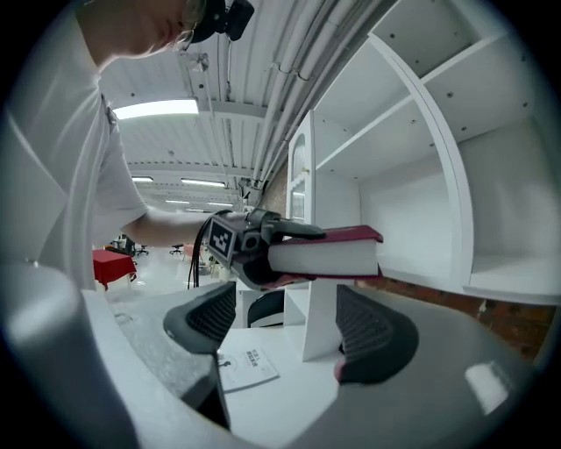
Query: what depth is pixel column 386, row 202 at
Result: ~0.431 m
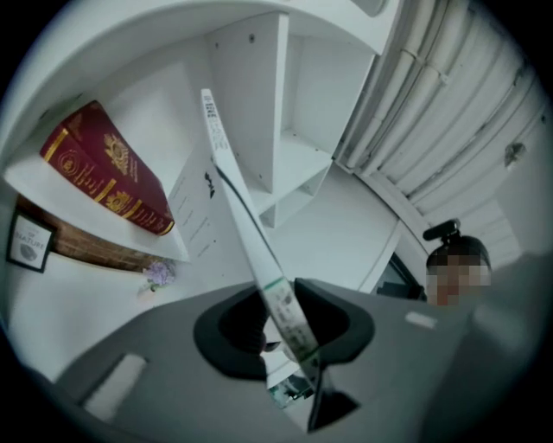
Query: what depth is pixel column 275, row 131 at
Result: ~0.212 m
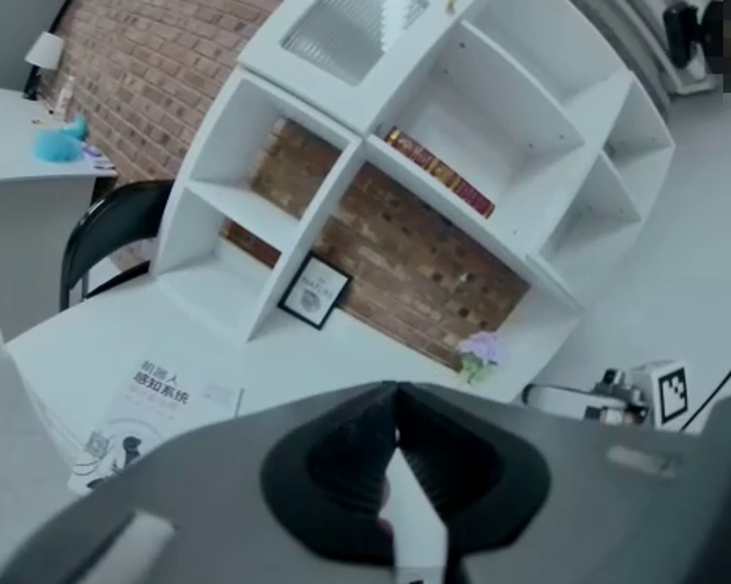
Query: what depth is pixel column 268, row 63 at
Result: ~0.307 m
